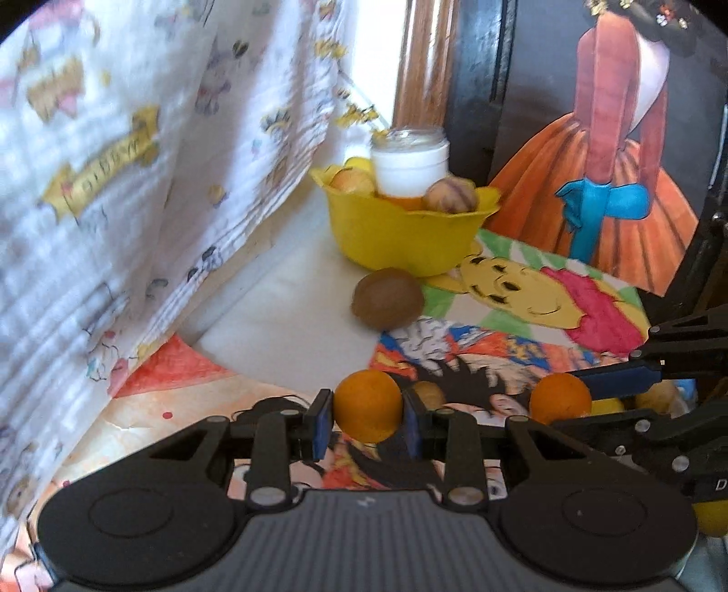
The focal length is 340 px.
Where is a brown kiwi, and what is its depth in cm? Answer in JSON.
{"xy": [386, 304], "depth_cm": 28.3}
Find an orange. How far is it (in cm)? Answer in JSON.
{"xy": [367, 405], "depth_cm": 13.6}
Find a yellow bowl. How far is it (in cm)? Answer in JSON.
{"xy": [400, 237], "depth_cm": 31.6}
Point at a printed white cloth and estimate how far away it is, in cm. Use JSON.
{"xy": [137, 181], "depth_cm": 12.1}
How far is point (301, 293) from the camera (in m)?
0.34
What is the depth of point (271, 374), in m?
0.25
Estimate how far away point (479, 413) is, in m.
0.24
